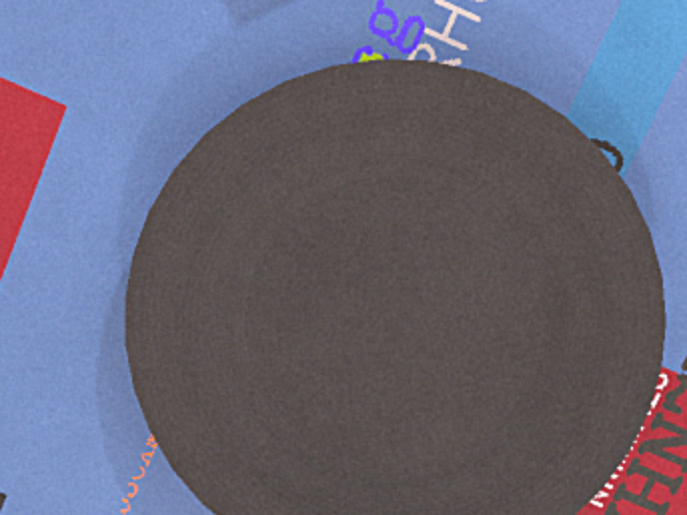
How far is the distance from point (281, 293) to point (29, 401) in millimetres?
122

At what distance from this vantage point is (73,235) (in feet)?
1.285

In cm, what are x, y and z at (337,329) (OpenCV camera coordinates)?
(-0.2, 3.0, 39.1)

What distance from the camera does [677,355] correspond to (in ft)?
1.282

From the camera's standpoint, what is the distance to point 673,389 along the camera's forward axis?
394 mm

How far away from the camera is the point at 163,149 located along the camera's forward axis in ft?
1.254

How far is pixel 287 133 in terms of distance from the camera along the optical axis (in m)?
0.366

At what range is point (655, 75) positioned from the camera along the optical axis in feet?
1.202

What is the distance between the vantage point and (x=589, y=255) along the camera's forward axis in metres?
0.372

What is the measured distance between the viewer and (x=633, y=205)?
1.186 feet

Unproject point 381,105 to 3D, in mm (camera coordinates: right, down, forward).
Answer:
(15, -60, 361)

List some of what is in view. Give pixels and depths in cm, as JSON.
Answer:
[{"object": "plate", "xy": [395, 319], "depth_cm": 38.9}]
